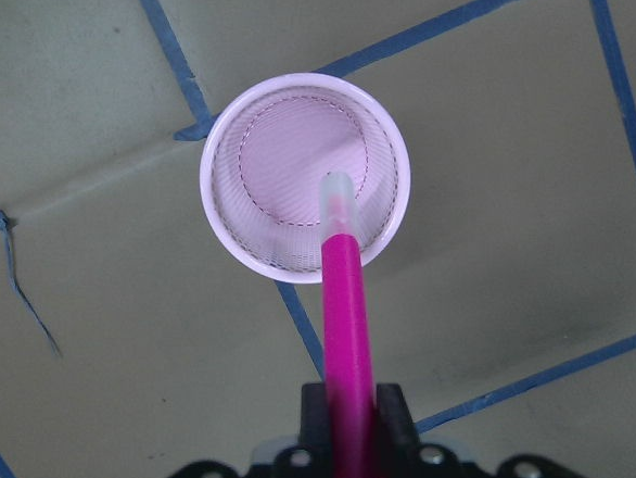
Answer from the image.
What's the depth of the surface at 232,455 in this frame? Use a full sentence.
From the lens, the surface at 232,455 is about 359 millimetres away.
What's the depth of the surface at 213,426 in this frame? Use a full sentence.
From where the picture was taken, the surface at 213,426 is about 353 millimetres away.
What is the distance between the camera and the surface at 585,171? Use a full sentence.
By my estimate, the surface at 585,171 is 319 millimetres from the camera.
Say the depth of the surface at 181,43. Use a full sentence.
The distance from the camera to the surface at 181,43 comes out to 293 millimetres.
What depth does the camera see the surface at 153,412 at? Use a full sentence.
Seen from the camera, the surface at 153,412 lies at a depth of 349 millimetres.
